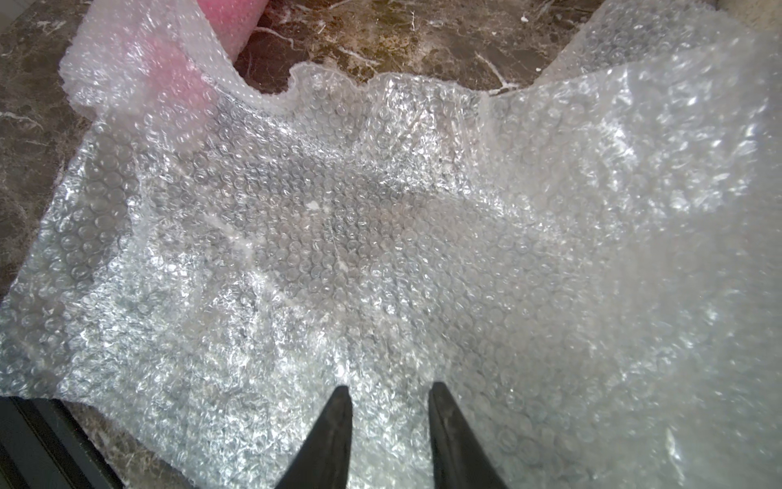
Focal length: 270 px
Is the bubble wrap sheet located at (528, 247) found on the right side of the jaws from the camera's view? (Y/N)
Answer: Y
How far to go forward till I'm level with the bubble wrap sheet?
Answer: roughly 9.1 cm
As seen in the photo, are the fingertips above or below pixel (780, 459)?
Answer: above
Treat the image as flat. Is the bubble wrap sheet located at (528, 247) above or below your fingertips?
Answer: above
